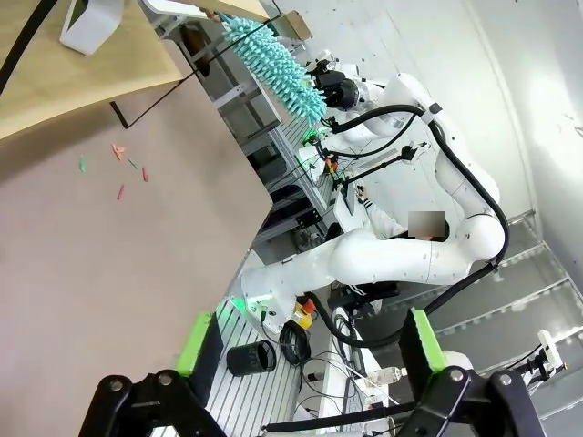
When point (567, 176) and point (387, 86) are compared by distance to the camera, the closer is point (387, 86).
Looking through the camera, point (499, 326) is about 251.3 cm away.
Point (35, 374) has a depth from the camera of 27.6 cm.
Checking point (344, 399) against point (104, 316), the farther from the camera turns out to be point (344, 399).
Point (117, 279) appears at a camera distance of 44.7 cm.
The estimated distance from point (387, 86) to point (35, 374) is 92.6 cm.
